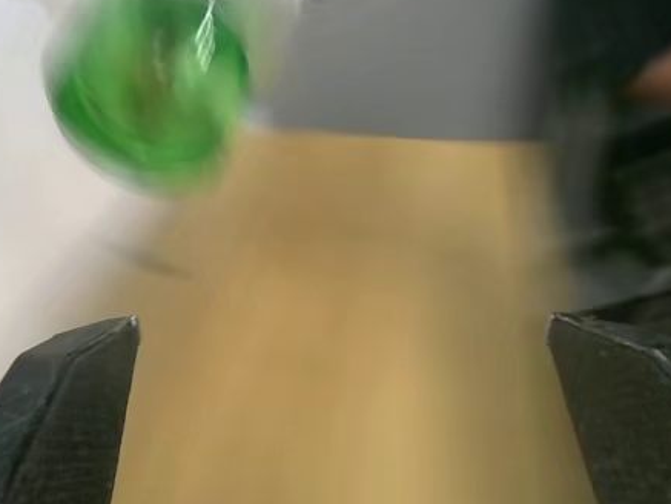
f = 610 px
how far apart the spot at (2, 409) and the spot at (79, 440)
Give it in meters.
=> 0.010 m
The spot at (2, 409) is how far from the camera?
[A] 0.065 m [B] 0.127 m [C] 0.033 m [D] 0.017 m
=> A
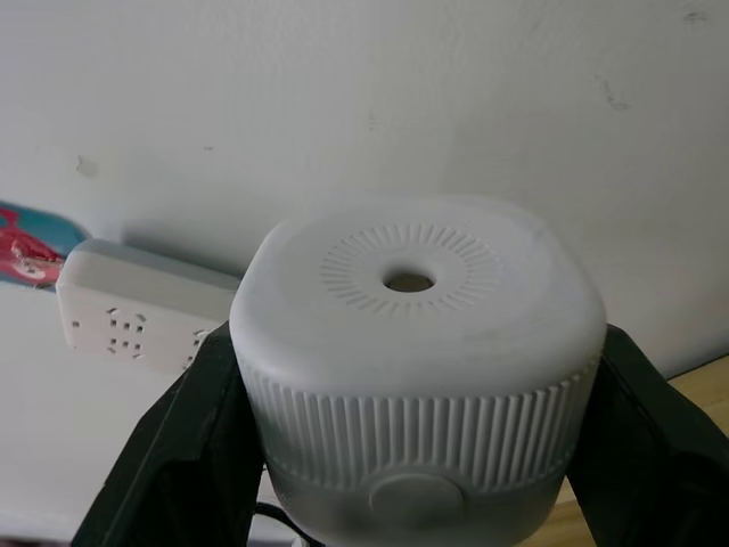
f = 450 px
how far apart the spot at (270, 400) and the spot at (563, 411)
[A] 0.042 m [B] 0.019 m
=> A
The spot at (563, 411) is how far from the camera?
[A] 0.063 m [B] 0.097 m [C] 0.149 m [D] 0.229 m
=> A
